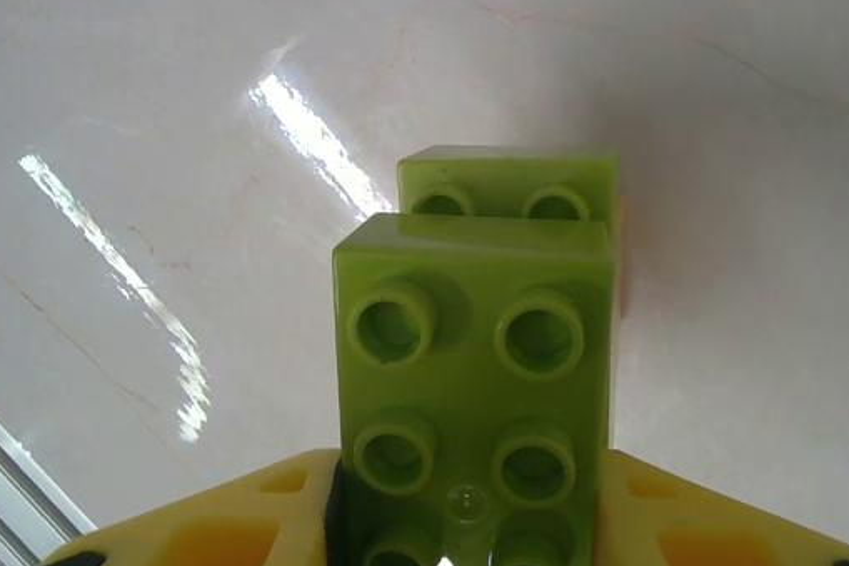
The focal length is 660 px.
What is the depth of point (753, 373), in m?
0.15
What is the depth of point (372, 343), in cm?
7.6
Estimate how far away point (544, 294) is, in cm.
7.2
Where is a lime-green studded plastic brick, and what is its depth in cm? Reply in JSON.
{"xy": [477, 319], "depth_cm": 7.5}
